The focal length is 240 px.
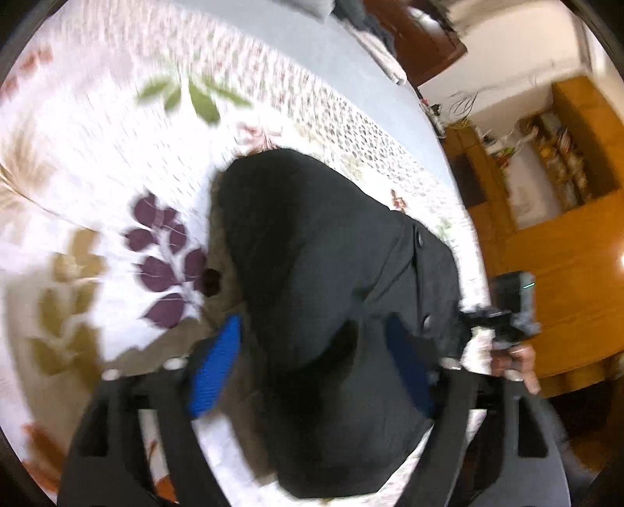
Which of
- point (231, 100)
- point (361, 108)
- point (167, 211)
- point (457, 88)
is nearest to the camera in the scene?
point (167, 211)

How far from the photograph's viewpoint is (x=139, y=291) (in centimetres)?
10.9

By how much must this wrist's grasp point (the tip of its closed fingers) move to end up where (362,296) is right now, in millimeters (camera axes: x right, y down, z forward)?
(31, -10, 15)

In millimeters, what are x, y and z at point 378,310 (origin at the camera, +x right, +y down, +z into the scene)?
(44, 36, 153)

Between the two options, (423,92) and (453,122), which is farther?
(453,122)

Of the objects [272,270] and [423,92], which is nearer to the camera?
[272,270]

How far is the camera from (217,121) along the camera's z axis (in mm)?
182

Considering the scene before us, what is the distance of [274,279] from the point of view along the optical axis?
132 mm

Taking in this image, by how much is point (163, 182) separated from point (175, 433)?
0.495ft

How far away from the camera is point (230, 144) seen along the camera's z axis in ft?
0.62

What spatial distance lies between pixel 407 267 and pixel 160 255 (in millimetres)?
186

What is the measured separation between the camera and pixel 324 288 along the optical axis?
13.0 centimetres

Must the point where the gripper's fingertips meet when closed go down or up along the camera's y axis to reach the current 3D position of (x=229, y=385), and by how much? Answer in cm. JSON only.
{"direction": "down", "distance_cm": 4.8}

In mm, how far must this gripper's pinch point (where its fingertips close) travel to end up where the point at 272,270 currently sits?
35

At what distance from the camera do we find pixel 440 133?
1608 millimetres

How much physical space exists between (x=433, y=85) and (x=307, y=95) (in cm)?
189.4

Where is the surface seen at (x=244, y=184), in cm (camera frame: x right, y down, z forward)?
(-4.6, -4.8, 15.3)

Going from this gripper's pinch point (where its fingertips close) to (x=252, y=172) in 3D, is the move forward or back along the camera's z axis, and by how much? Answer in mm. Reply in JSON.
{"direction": "forward", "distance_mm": 23}

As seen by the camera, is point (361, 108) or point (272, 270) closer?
point (272, 270)

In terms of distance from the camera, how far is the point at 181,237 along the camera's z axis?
0.457ft

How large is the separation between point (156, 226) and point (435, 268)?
0.26 metres

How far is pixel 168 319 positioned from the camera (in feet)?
0.39

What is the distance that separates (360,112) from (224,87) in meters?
0.32

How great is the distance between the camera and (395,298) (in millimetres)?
171

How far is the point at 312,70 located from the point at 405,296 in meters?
0.41

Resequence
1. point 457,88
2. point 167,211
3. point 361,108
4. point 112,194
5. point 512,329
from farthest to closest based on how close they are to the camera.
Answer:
point 457,88
point 361,108
point 512,329
point 167,211
point 112,194

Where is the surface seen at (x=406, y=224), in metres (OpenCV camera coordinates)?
(0.086, -0.030, 0.208)
